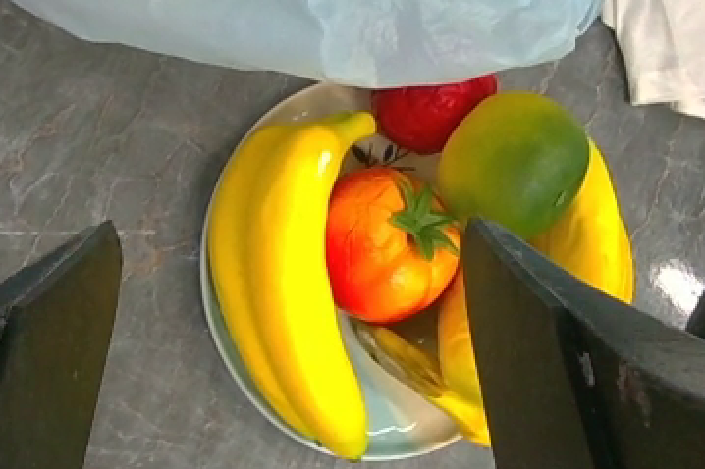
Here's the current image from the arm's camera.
Question: Fingertips to the green-orange fruit: how far?
Answer: Approximately 0.219 meters

Question: What's the distance between the gripper's fingertips and the light-blue plate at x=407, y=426?
Answer: Approximately 0.305 meters

